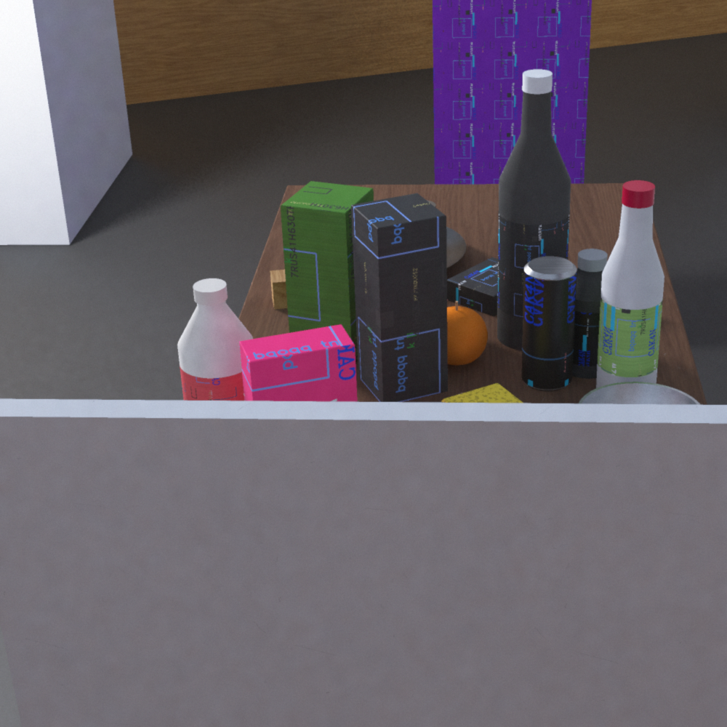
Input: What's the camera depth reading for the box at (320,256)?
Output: That's 1.40 meters.
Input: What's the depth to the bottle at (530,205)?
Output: The bottle at (530,205) sits about 1.39 meters away.
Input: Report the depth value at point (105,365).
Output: The camera is 2.96 meters from point (105,365).
